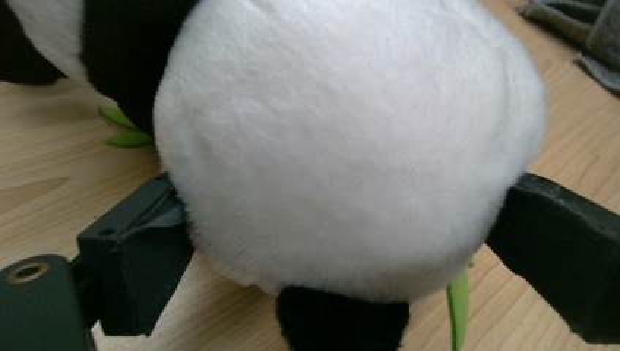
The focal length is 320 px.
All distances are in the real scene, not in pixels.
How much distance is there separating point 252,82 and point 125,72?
0.204 ft

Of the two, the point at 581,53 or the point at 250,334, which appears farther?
the point at 581,53

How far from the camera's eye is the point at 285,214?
0.067 m

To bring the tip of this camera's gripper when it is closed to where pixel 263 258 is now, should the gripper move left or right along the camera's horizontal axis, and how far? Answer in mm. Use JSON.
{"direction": "left", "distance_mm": 20}

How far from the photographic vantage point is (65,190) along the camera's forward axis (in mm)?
144

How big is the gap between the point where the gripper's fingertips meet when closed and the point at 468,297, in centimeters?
10.6

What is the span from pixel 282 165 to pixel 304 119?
0.010 meters

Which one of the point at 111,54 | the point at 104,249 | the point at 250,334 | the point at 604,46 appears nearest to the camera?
the point at 104,249

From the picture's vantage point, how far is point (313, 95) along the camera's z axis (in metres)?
0.062

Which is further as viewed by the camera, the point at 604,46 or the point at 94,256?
the point at 604,46

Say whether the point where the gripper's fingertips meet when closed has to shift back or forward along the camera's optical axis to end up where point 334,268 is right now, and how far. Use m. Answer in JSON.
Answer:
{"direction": "back", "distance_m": 0.044}

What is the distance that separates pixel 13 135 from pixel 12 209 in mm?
41

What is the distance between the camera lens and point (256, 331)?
13.4 cm

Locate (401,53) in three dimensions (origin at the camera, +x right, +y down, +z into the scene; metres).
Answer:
(0.018, -0.024, 0.063)

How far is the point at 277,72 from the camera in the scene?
63 millimetres

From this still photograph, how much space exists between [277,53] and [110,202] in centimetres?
12.4

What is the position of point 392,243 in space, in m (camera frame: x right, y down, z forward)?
(0.017, 0.014, 0.067)

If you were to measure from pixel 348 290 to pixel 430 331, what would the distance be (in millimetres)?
105

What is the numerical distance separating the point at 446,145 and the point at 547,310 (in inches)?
6.64

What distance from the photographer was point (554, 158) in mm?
247

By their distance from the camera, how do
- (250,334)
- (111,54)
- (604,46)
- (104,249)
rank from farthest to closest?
(604,46), (250,334), (111,54), (104,249)

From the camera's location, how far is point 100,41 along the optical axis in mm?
98

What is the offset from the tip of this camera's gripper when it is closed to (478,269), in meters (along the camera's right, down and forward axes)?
(0.084, 0.045, 0.062)

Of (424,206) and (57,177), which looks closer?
(424,206)

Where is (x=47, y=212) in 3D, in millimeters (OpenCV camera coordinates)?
(-114, 16, 137)

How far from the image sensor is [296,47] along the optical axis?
0.062m

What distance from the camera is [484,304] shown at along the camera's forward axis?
165 millimetres
